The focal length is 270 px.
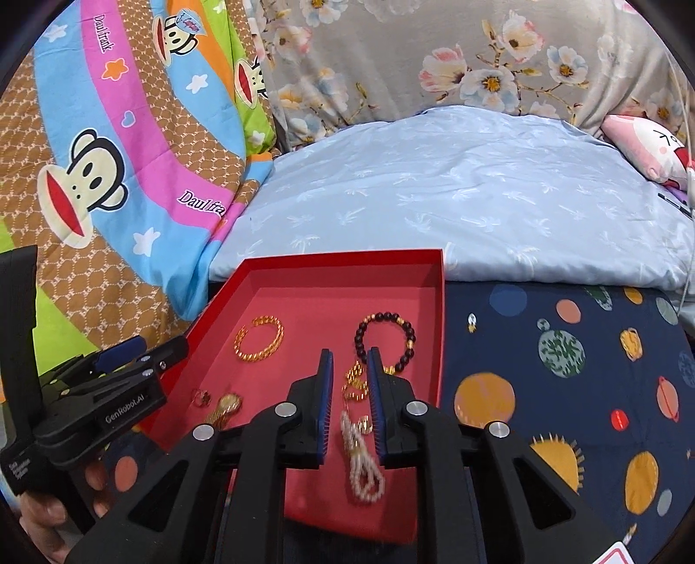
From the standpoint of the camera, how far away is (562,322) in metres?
0.203

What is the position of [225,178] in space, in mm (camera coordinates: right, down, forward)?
(-268, -247, 501)

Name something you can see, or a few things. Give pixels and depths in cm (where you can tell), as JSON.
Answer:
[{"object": "colourful monkey-print blanket", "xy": [109, 174]}, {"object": "gold bangle", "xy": [259, 339]}, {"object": "gold ring", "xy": [201, 397]}, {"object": "light blue quilt", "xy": [456, 195], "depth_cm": 35.9}, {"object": "pink plush", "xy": [643, 148]}, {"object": "gold watch", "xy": [226, 408], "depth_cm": 21.2}]

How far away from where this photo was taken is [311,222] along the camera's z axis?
1.262 ft

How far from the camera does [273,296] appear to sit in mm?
330

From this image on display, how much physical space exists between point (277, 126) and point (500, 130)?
0.757 metres

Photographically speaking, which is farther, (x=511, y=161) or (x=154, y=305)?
(x=511, y=161)

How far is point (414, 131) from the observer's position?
2.421ft

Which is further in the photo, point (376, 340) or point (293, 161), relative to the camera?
point (293, 161)

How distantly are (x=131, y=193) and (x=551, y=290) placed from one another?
661mm

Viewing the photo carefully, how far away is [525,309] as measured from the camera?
0.749 ft

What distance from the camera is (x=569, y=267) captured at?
0.215m

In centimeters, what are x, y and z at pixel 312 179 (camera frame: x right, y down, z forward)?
(-8.0, -24.5, 54.6)

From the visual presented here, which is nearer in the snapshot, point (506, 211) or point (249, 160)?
point (506, 211)

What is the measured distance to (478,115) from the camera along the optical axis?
69.1 centimetres

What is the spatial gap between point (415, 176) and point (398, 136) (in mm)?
393

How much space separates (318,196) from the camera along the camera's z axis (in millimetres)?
452

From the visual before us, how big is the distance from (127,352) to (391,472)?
23.1 centimetres
